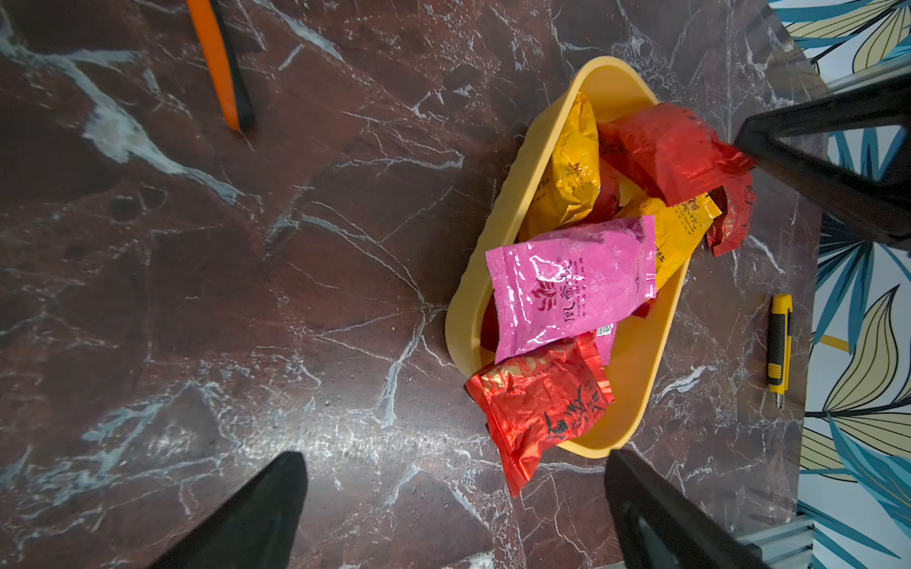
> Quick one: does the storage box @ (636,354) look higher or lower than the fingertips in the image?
Higher
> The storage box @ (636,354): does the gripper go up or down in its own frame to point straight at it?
Down
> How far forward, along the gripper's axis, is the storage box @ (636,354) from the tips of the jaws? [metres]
About 0.142 m
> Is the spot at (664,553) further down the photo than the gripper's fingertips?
Yes
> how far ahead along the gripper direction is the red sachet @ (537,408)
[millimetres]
About 52 mm
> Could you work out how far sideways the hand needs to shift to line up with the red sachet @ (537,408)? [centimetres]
4.1 cm right
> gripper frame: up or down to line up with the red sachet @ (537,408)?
Down
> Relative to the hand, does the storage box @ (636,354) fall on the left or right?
Right
